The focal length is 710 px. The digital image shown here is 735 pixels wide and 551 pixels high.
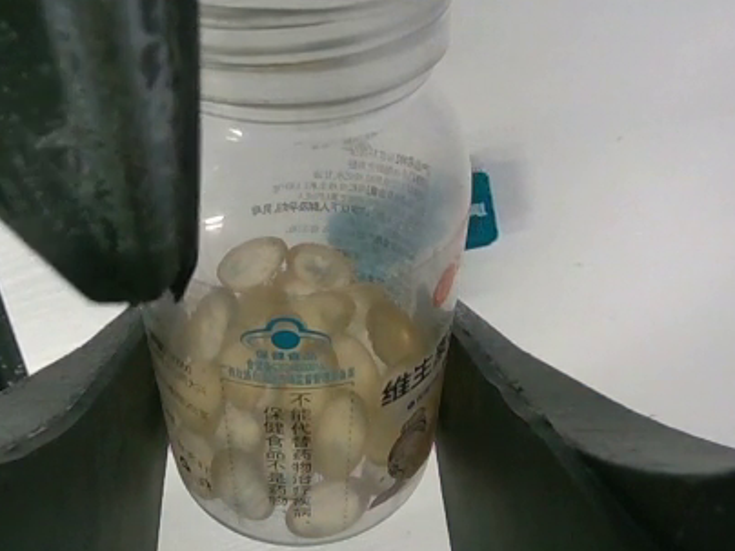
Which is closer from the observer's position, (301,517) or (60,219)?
(60,219)

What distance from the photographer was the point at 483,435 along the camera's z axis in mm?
104

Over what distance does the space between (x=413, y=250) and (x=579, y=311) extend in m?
0.344

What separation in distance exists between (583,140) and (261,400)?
34.8cm

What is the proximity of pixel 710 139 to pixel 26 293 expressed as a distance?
0.395 meters

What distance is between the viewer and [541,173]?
407 mm

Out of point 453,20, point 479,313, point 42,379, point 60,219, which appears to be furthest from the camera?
point 479,313

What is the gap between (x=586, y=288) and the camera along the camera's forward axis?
0.421 metres

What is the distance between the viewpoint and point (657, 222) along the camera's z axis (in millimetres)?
421

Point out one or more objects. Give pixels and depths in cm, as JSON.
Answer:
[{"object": "pill bottle", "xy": [319, 130], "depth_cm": 8.3}]

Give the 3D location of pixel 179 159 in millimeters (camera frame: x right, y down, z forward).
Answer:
(-14, -9, 53)

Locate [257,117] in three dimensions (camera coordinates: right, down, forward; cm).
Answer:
(-1.3, -1.8, 8.0)

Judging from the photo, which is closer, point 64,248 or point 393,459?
point 64,248

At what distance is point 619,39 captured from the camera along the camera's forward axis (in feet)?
1.322

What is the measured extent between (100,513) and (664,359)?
40.1cm

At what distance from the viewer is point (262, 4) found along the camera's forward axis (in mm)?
70

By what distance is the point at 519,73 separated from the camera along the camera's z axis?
15.65 inches

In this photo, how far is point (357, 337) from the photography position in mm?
99
